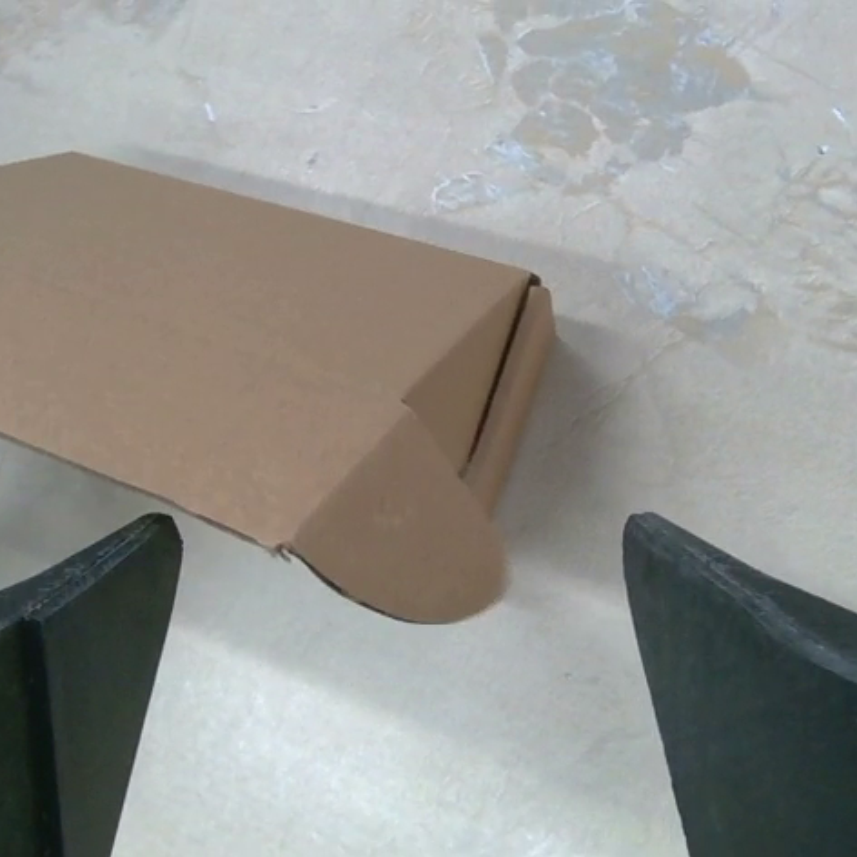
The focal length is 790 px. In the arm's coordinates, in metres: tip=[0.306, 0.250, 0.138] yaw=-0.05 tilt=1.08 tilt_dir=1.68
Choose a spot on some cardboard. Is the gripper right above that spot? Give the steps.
Cardboard: at (271, 362)
Going straight down, the gripper lands at: (398, 528)
Offset right in the picture: about -0.026 m
Offset up in the picture: about 0.034 m
Picture right, in the arm's axes = (cos(yaw), sin(yaw)) = (cos(-0.05), sin(-0.05)) = (0.999, -0.050)
Picture up, in the arm's axes = (-sin(yaw), cos(yaw)) = (0.050, 0.999)
Move = offset right * picture right + offset up * picture up = -0.026 * (0.999, -0.050) + 0.034 * (0.050, 0.999) = (-0.024, 0.035) m
New position = tip + move = (0.306, 0.250) + (-0.024, 0.035) = (0.282, 0.285) m
Length of the move = sqrt((-0.024)^2 + 0.035^2) = 0.042 m
Lined up (within 0.02 m)? 0.042 >= 0.02, so no
